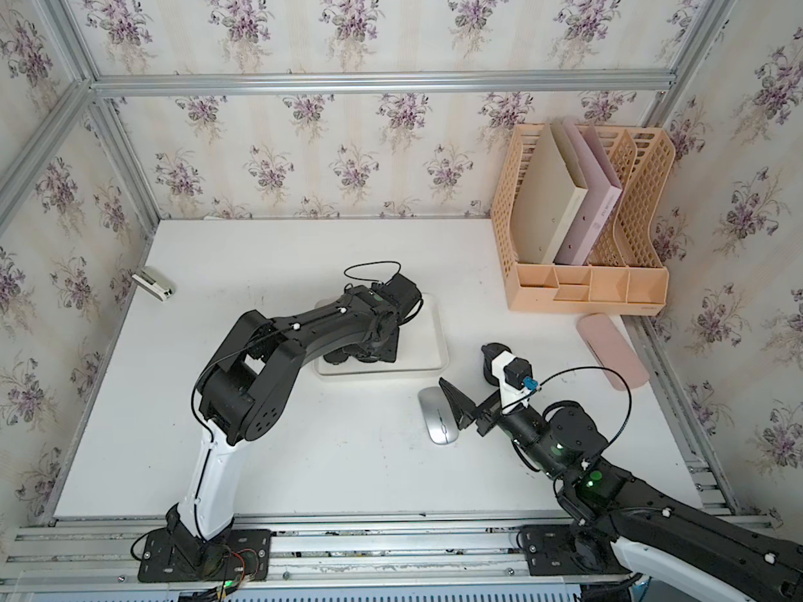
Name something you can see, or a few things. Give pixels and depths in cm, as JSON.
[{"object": "peach plastic file organizer", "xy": [625, 271], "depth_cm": 101.5}, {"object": "beige folder", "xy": [547, 195], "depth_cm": 101.8}, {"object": "aluminium base rail frame", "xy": [449, 580], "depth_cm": 72.6}, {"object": "pink folder", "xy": [601, 197], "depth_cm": 88.2}]
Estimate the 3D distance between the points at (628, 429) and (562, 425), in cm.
7.9
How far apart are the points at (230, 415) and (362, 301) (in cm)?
24.9
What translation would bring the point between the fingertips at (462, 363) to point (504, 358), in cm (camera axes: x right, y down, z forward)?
3.8, -2.9, -10.3
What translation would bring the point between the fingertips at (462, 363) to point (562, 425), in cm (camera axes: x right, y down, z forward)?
9.5, 4.5, -16.1
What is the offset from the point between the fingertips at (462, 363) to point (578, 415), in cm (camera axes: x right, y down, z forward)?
11.9, 3.5, -15.4
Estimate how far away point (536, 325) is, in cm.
102.1
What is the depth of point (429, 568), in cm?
73.5
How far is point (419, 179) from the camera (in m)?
1.196
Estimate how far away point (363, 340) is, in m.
0.694
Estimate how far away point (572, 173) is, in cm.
89.0
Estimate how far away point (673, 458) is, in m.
0.850
